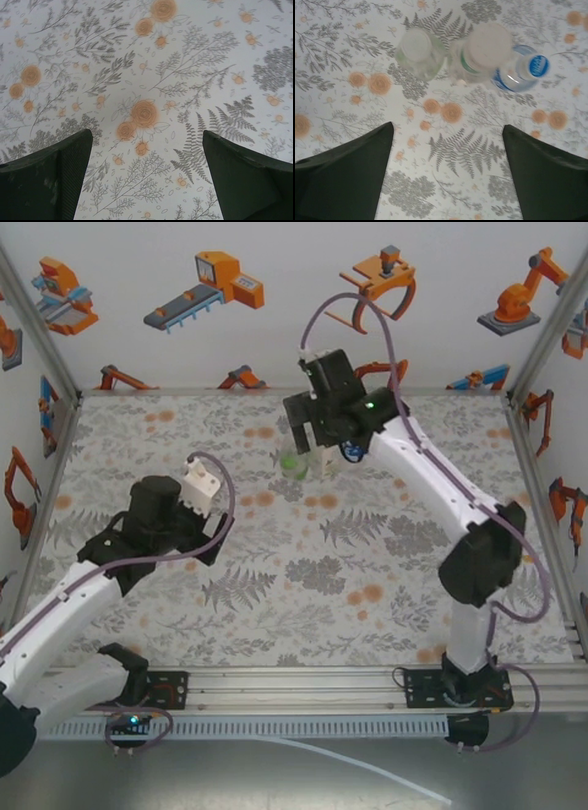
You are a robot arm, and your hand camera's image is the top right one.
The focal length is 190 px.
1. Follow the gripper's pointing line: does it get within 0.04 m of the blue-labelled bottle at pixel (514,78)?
No.
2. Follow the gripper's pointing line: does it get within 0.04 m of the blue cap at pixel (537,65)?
No.
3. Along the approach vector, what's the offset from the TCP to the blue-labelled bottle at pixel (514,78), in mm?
Close to 99 mm.
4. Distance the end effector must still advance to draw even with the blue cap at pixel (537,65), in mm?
I'd say 86 mm.
